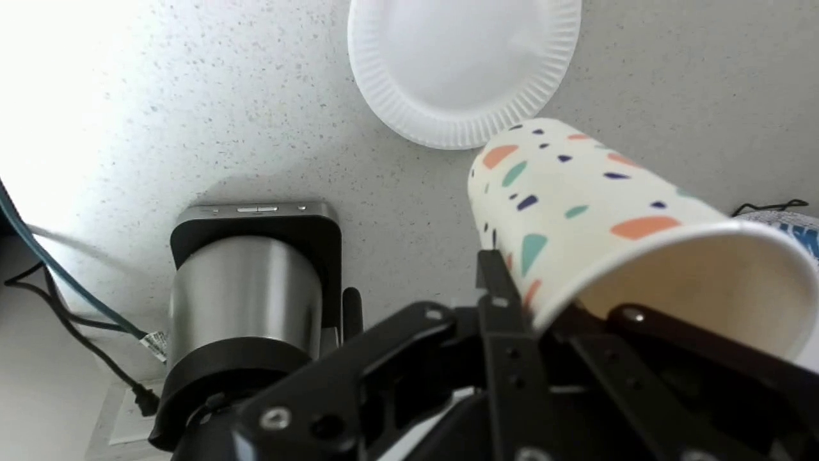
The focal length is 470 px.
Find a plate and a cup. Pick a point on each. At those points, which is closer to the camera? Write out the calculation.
Plate: at (459, 61), depth: about 46.9 cm
Cup: at (610, 241), depth: about 12.0 cm
Comparison: 12.0 < 46.9
Closer to the camera: cup
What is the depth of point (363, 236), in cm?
56.8
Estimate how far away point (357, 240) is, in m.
0.57
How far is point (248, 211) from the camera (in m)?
0.49
